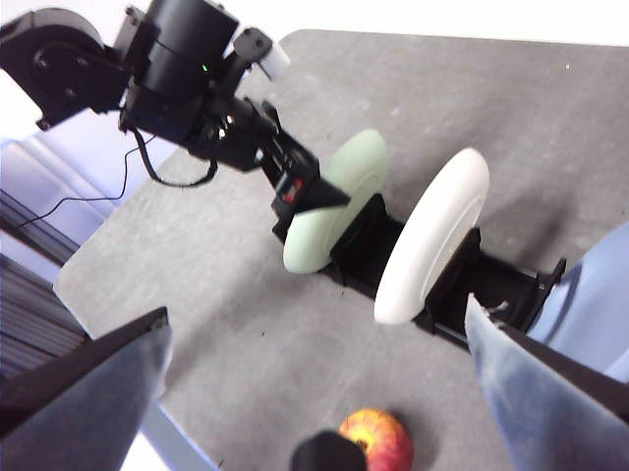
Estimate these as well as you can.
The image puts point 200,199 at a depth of 82.4 centimeters.
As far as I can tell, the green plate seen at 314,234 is 47.5 centimeters from the camera.
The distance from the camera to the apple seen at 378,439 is 40.8 centimeters.
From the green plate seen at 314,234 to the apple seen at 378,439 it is 20.9 centimeters.
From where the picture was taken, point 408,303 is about 41.6 centimeters away.
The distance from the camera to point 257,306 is 62.8 centimeters.
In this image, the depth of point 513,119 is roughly 65.3 centimeters.
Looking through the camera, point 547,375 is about 9.4 centimeters away.
